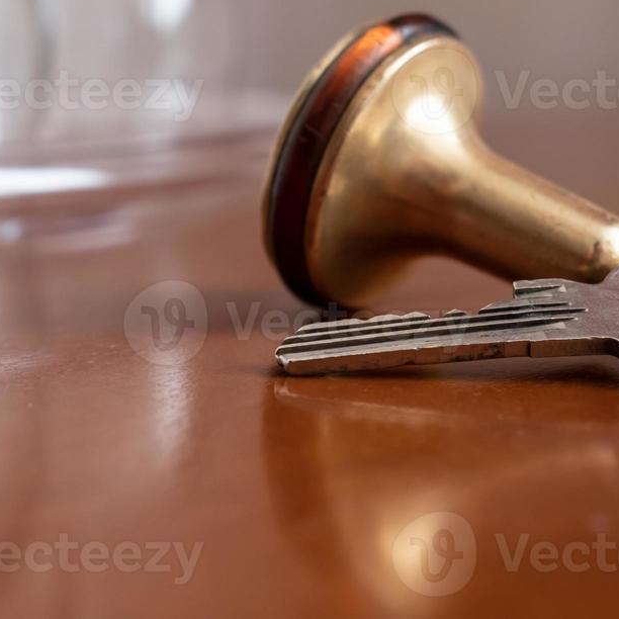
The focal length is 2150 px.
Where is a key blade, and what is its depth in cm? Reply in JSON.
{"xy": [422, 339], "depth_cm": 21.4}
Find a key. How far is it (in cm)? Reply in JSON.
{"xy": [608, 319], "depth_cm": 21.3}
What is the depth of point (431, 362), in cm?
21.4
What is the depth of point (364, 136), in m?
0.228
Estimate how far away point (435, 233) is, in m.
0.238
